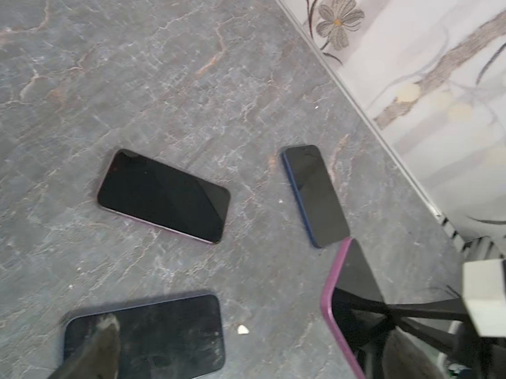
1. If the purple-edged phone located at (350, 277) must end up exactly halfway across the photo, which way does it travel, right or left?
left
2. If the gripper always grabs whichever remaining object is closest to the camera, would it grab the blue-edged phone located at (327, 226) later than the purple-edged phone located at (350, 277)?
yes
